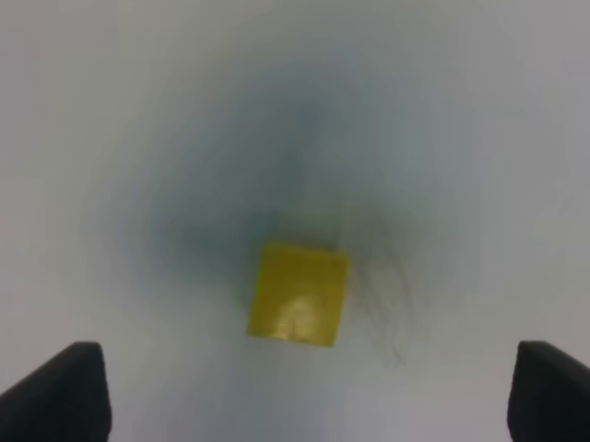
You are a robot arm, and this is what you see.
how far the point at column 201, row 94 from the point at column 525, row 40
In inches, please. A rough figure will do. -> Approximately 7 in.
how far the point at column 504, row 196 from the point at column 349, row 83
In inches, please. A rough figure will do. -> Approximately 4 in.
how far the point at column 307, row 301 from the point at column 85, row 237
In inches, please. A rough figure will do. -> Approximately 5 in.
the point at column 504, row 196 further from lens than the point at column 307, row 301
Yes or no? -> Yes.
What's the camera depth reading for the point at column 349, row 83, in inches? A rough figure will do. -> Approximately 11 in.
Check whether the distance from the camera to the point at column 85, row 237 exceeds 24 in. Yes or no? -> No.
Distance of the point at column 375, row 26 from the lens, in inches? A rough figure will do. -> Approximately 11 in.
